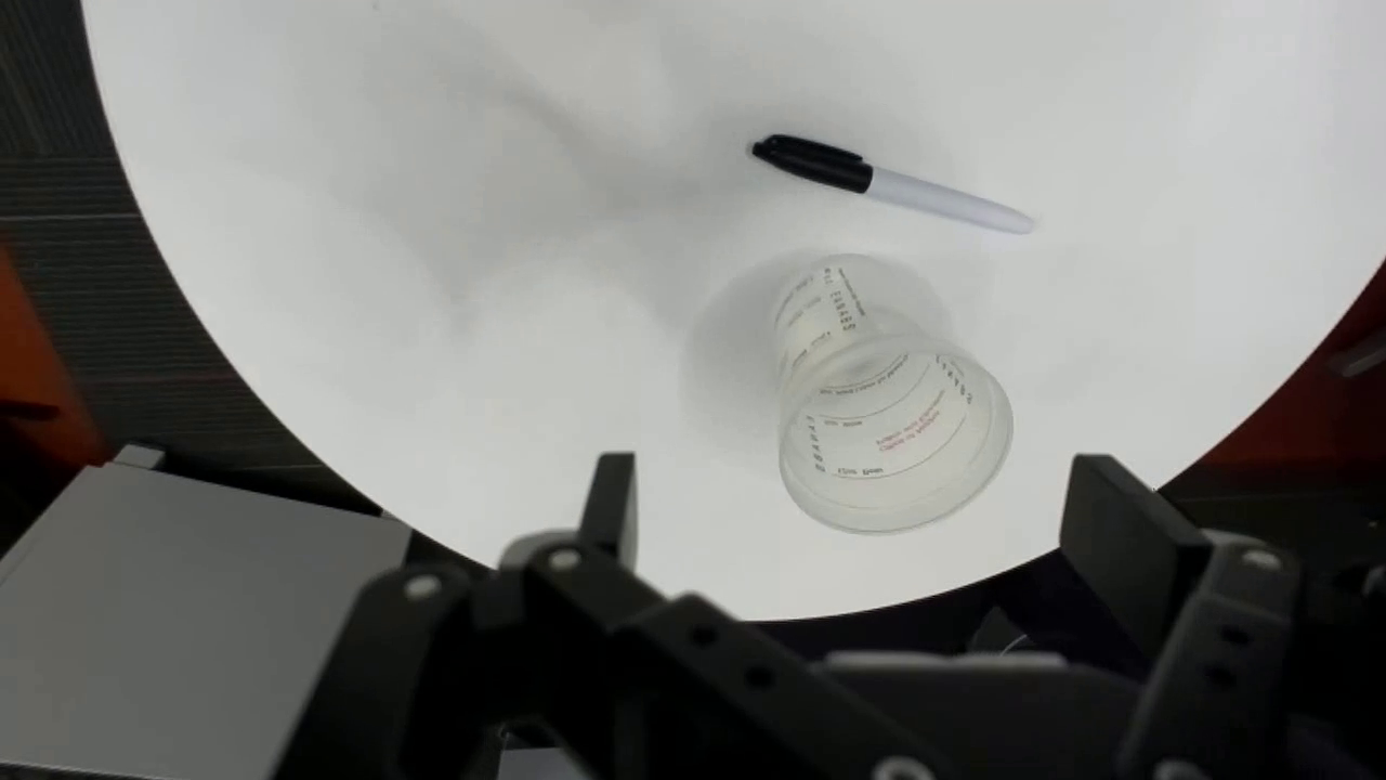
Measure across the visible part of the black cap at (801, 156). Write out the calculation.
True size ≈ 5.5 cm
Edges: (755, 143), (871, 178)
Size in the image = √((871 − 755)² + (178 − 143)²) = 121 px
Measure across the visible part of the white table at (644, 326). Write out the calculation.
True size ≈ 58.0 cm
Edges: (205, 326), (1331, 326)
Size in the image = 1331 − 205 = 1126 px
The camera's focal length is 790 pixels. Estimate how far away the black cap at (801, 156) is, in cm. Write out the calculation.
Depth = focal length × true size / size in the image = 790 × 5.5 / 121 = 35.9 cm
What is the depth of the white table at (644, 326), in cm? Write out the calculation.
Depth = focal length × true size / size in the image = 790 × 58.0 / 1126 = 40.7 cm
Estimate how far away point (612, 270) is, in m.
0.381
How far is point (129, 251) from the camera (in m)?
1.034
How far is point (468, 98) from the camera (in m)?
0.330
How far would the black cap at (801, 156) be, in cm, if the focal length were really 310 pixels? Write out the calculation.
Depth = focal length × true size / size in the image = 310 × 5.5 / 121 = 14.1 cm
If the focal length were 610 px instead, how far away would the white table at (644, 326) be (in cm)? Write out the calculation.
Depth = focal length × true size / size in the image = 610 × 58.0 / 1126 = 31.4 cm
